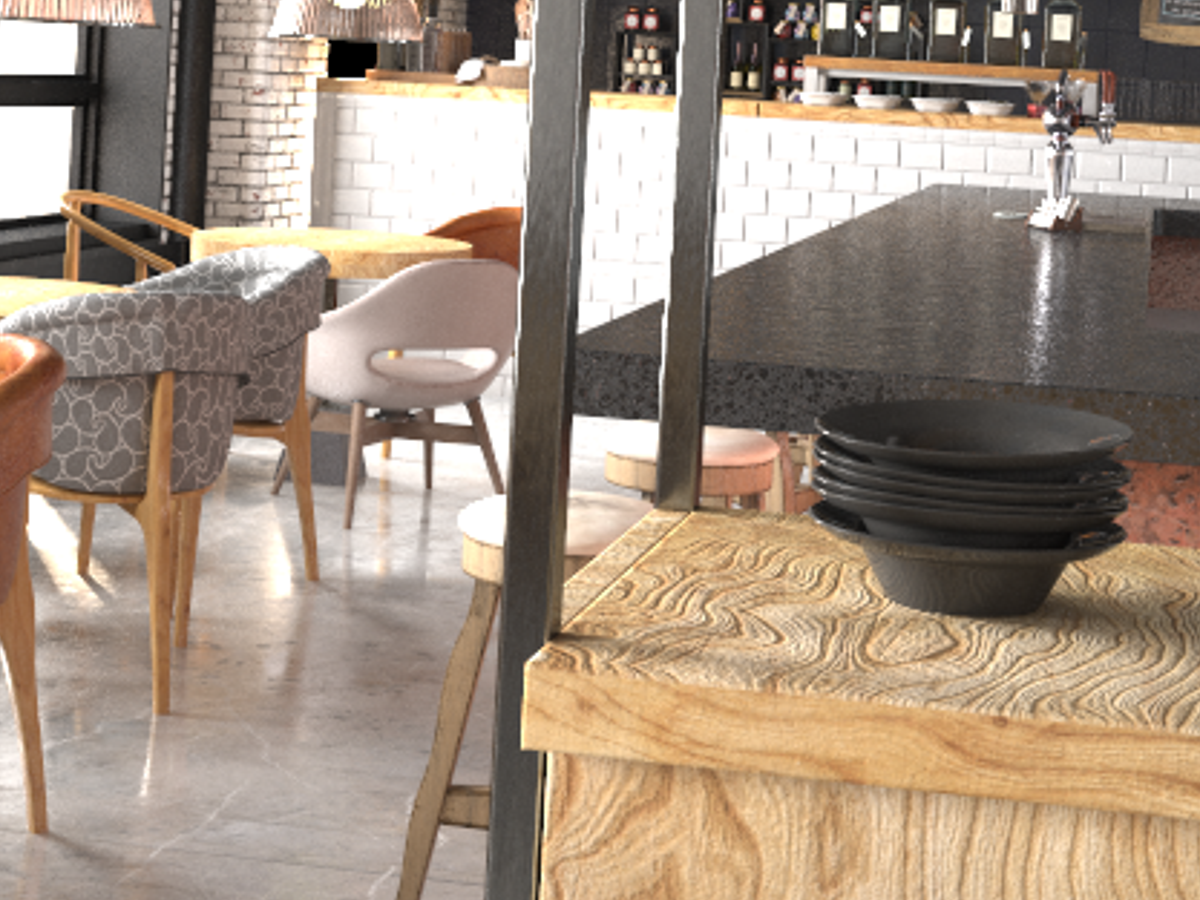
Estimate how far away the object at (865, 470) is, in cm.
207.3
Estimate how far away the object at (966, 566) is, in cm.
207.3
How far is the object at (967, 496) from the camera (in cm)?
207.3
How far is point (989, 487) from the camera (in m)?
2.036
